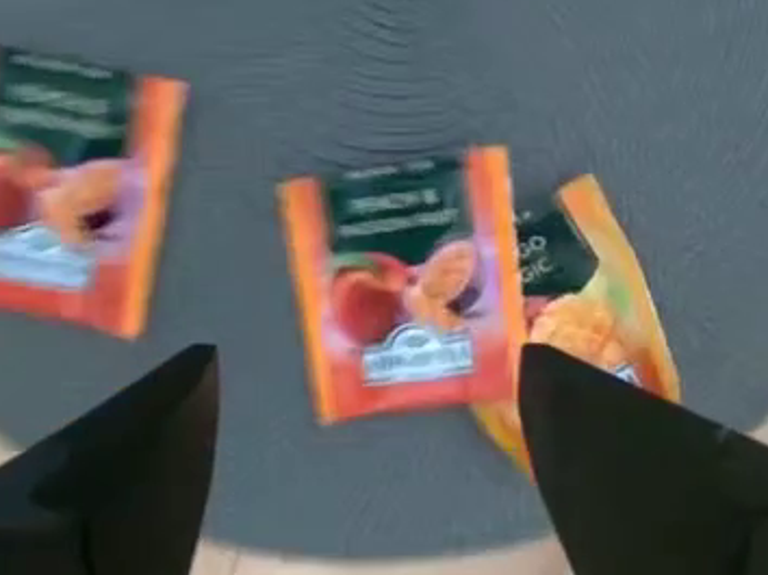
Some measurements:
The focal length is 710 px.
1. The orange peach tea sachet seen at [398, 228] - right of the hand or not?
yes
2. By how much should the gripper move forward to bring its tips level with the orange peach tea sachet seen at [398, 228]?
About 107 millimeters, forward only.
